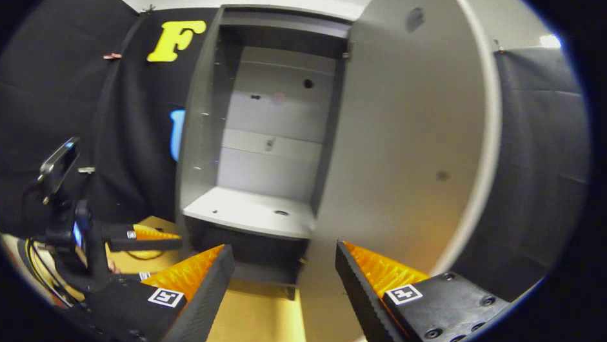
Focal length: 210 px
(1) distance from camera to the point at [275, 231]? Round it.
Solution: About 0.49m.
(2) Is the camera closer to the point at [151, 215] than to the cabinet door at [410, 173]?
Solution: No.
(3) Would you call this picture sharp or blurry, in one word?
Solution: Blurry
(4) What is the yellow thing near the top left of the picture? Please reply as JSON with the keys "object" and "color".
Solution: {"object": "letter F", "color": "yellow"}
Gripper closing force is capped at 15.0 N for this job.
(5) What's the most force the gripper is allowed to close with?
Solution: 15.0 N
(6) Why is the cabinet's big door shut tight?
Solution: The cabinet's big door is actually standing open.
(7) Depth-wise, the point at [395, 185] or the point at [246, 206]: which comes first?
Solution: The point at [395, 185].
